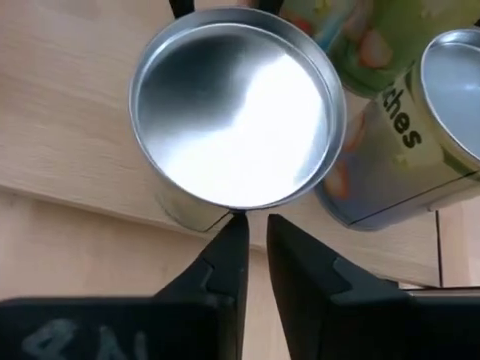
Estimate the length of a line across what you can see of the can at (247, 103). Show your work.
Actual size ~ 7.0 cm
Opposite edges: (138, 143), (336, 72)
Size in pixels = sqrt((336 - 138)**2 + (143 - 72)**2) = 210 px
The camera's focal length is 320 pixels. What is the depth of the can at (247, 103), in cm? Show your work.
Distance from the camera = focal length * actual size / size in pixels = 320 * 7.0 / 210 = 10.7 cm
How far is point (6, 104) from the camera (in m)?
0.19
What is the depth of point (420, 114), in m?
0.12
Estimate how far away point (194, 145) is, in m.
0.10
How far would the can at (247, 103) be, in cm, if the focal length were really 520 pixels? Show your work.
Distance from the camera = focal length * actual size / size in pixels = 520 * 7.0 / 210 = 17.3 cm
